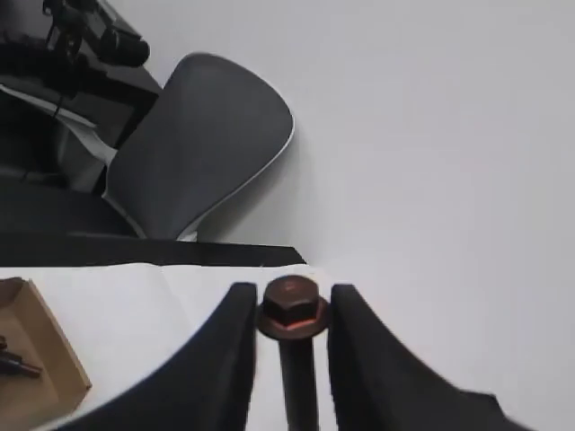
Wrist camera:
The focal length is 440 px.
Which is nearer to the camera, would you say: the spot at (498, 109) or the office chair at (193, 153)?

spot at (498, 109)

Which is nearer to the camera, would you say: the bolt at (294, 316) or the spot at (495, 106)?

bolt at (294, 316)

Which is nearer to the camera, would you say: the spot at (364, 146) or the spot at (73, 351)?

spot at (73, 351)

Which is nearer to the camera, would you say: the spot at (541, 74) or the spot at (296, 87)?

spot at (541, 74)

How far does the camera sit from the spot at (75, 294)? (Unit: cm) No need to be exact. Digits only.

56

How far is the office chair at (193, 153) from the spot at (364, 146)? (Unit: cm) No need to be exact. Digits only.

43

